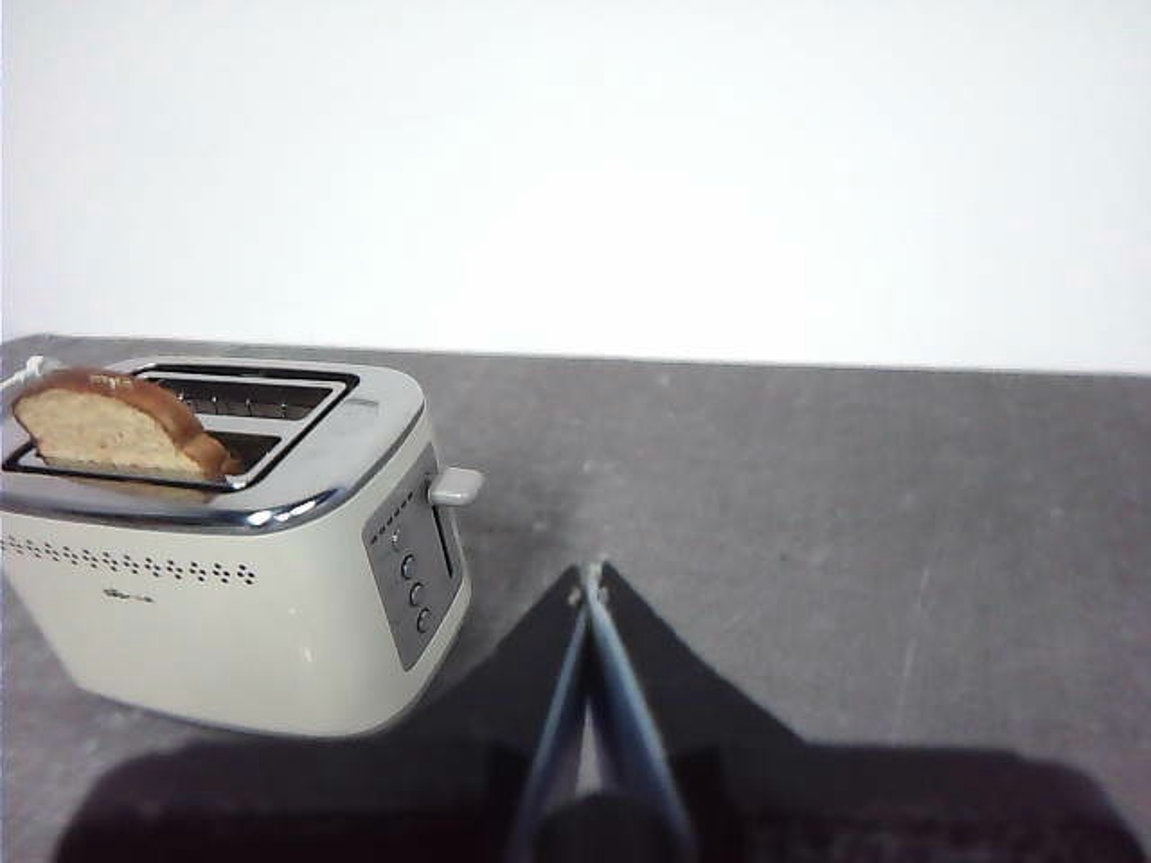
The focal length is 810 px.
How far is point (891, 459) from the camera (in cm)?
66.0
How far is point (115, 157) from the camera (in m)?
0.899
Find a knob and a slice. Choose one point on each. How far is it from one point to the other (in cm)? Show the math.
Knob: at (454, 482), depth: about 46.0 cm
Slice: at (119, 427), depth: about 40.0 cm
Difference across the image: about 15.7 cm
Depth difference = 46.0 - 40.0 = 6.0 cm
Total distance = sqrt(difference across the image^2 + depth difference^2) = sqrt(15.7^2 + 6.0^2) = 16.8 cm
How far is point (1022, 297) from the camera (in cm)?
72.7
